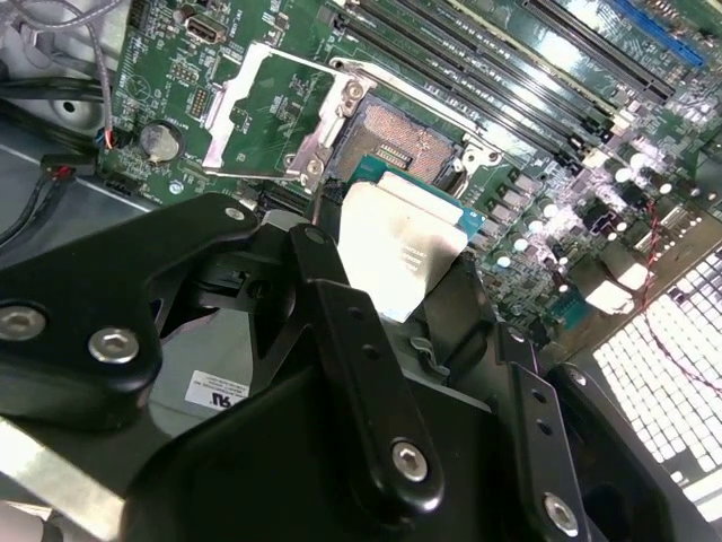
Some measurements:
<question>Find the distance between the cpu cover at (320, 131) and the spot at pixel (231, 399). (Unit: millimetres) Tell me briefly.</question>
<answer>approx 137 mm</answer>
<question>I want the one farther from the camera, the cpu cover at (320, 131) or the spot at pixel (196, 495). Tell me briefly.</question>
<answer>The cpu cover at (320, 131).</answer>
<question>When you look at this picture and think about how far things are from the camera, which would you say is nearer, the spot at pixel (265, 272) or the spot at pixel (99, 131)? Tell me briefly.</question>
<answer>The spot at pixel (265, 272), it seems.</answer>
